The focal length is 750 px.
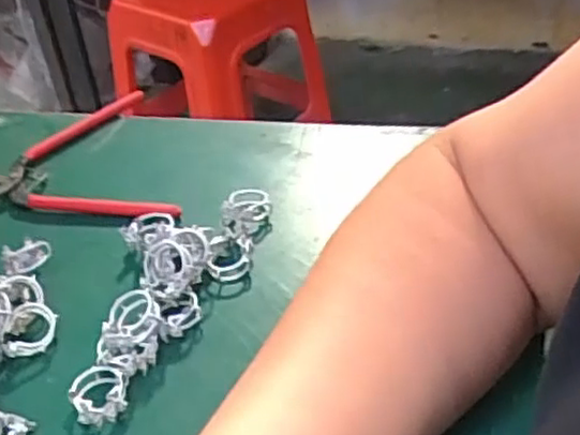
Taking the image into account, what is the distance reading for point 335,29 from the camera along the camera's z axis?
81.84 inches

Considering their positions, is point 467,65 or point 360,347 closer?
point 360,347

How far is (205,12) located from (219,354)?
107.9cm

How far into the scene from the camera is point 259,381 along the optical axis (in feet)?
0.855

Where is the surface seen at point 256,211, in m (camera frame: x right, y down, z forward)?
(-0.019, -0.003, 0.435)

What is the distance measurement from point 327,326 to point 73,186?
0.891ft

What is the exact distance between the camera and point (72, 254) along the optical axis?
0.431 m

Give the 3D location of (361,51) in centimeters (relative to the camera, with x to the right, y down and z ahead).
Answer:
(19.9, -46.0, 208.0)

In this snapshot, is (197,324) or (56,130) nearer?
(197,324)

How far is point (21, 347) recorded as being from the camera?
14.43 inches

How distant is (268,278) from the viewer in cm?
40.4

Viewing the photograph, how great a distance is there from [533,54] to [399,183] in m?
2.015

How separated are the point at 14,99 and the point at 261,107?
0.589 m

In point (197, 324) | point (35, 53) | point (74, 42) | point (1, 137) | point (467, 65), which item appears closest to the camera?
point (197, 324)

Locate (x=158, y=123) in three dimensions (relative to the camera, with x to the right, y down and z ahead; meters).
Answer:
(-0.093, -0.066, 0.524)

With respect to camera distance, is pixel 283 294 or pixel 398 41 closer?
pixel 283 294

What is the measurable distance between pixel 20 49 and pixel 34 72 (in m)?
0.074

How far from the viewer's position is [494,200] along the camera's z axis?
0.296 meters

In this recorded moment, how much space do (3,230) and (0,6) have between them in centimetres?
155.7

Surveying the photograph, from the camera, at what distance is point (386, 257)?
291 mm

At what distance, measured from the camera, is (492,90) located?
2110 mm

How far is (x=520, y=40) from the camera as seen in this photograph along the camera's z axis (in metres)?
2.114

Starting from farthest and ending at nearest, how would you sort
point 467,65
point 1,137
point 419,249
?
point 467,65
point 1,137
point 419,249
